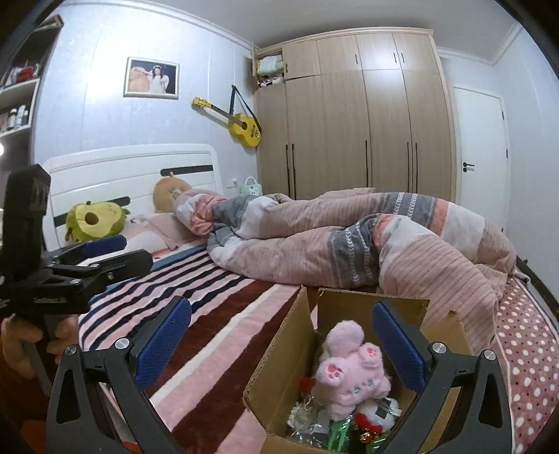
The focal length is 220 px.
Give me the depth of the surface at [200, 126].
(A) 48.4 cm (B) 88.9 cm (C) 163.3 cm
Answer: C
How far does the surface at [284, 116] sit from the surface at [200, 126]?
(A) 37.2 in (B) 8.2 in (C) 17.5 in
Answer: A
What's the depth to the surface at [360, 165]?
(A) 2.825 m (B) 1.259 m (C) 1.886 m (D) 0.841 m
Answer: C
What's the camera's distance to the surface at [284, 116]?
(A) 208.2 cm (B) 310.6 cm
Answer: A
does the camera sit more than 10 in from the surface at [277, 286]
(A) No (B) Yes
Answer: B
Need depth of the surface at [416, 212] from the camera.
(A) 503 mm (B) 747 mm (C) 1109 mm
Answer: A
